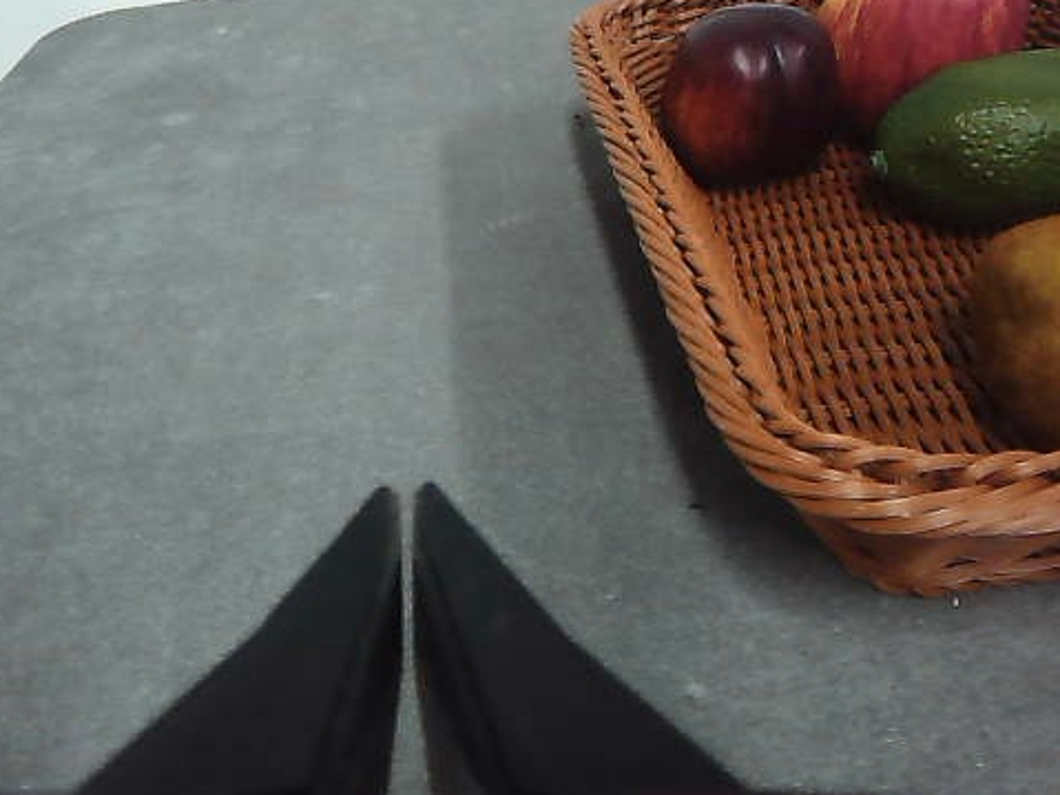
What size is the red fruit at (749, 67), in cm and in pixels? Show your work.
Actual size ≈ 6.3 cm
Endpoints: (749, 5), (749, 180)
Apparent size = 180 − 5 = 175 px
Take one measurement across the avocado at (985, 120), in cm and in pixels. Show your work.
Actual size ≈ 5.3 cm
Endpoints: (985, 58), (985, 224)
Apparent size = 224 − 58 = 166 px
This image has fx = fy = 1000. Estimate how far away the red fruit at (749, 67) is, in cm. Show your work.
Distance = focal length × actual size ÷ apparent size = 1000 × 6.3 ÷ 175 = 36.0 cm
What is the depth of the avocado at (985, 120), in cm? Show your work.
Distance = focal length × actual size ÷ apparent size = 1000 × 5.3 ÷ 166 = 31.9 cm
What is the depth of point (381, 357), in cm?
33.9
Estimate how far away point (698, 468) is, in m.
0.277
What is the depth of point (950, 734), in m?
0.207
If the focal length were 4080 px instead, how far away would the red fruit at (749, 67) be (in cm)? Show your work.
Distance = focal length × actual size ÷ apparent size = 4080 × 6.3 ÷ 175 = 146.9 cm
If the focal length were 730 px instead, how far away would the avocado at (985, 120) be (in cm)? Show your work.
Distance = focal length × actual size ÷ apparent size = 730 × 5.3 ÷ 166 = 23.3 cm
